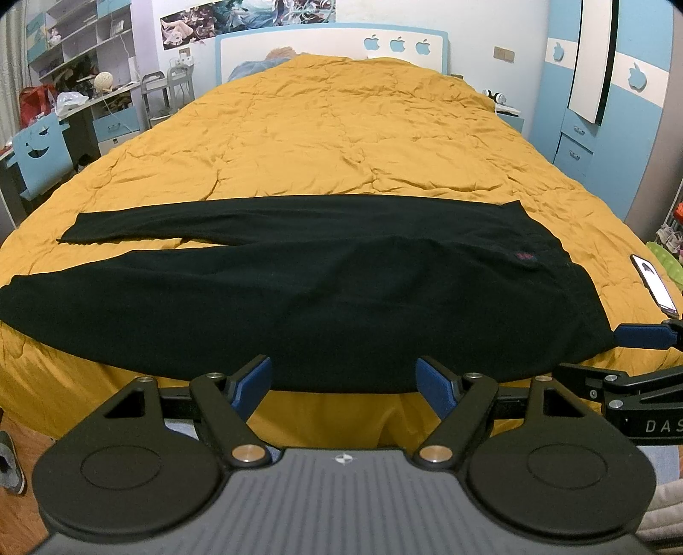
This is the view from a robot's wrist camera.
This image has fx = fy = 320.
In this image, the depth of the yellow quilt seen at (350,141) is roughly 80.6 cm.
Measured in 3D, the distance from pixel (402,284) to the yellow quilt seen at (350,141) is 61.7 cm.
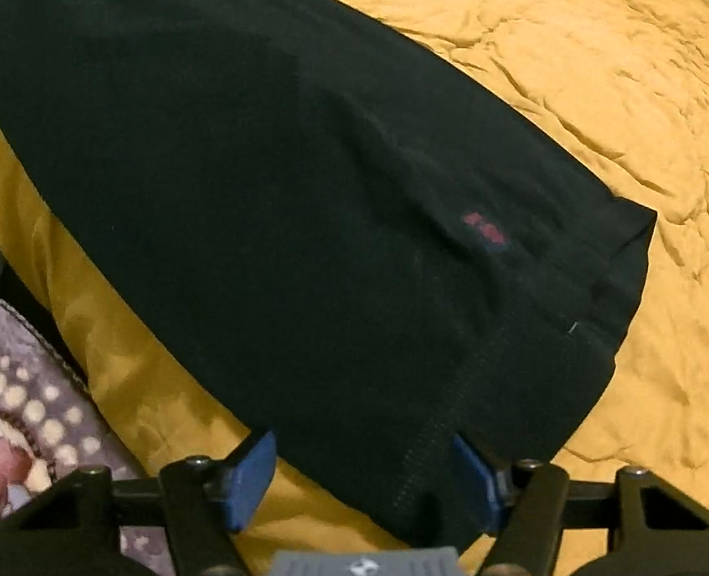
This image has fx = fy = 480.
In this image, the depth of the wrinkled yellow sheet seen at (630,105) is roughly 53.6 cm.
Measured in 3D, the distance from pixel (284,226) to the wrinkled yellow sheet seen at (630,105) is 54.8 cm.
